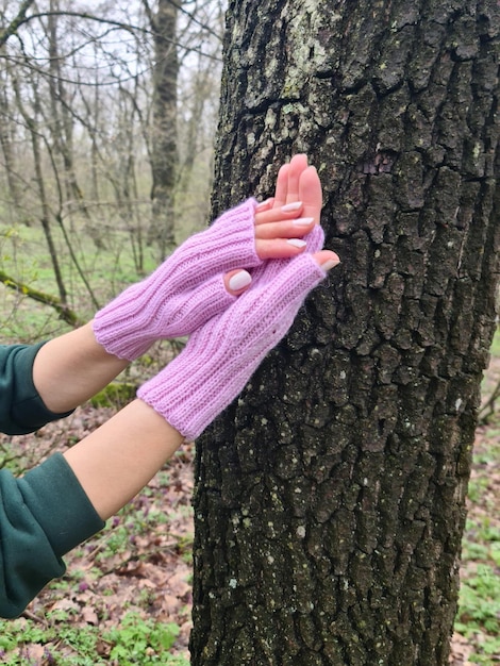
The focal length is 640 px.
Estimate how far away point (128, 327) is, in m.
0.640
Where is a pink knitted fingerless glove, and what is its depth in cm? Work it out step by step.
Pixel: (231, 347)
Edges: (165, 417), (312, 257)
Apparent size = √((312 - 165)² + (417 - 257)²) = 217 px
Real size ≈ 19.5 cm
Depth = focal length · real size / apparent size = 640 · 19.5 / 217 = 57.5 cm
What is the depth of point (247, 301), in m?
0.576
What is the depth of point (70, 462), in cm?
55.2
